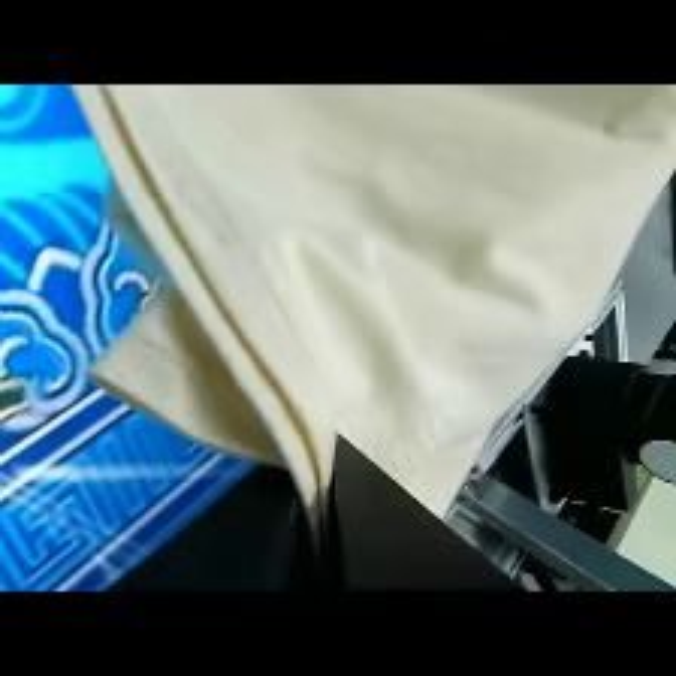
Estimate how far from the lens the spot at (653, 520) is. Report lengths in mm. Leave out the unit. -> 695
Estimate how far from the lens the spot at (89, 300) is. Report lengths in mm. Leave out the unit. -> 333
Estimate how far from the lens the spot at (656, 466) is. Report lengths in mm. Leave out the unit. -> 625
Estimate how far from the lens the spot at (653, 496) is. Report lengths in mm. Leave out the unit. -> 701
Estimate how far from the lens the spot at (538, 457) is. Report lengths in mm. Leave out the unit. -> 680
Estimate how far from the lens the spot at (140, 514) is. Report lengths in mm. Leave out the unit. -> 384
